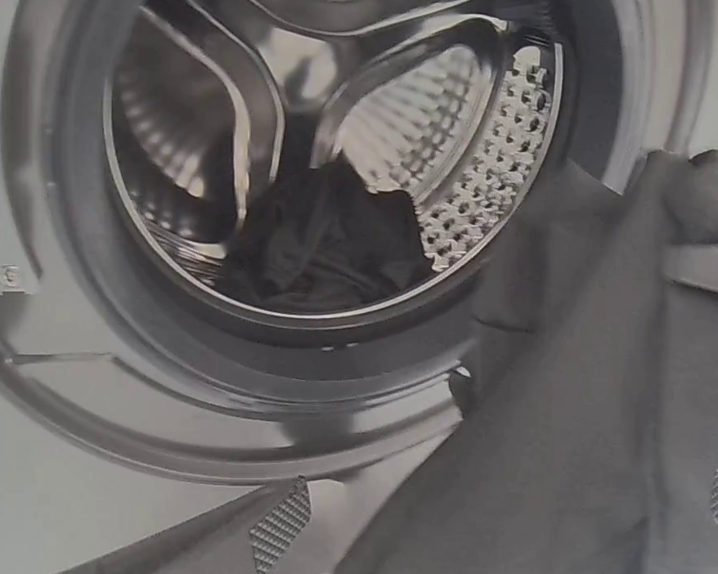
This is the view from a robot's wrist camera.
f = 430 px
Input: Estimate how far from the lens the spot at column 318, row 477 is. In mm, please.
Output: 319 millimeters
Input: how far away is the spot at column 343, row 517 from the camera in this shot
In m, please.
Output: 0.370 meters
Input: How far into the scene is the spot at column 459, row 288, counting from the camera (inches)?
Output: 13.5 inches
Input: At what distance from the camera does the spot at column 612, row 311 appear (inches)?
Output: 4.5 inches
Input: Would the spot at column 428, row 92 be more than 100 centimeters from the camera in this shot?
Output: no
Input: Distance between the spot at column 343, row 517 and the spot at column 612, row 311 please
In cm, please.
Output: 34.0 centimeters
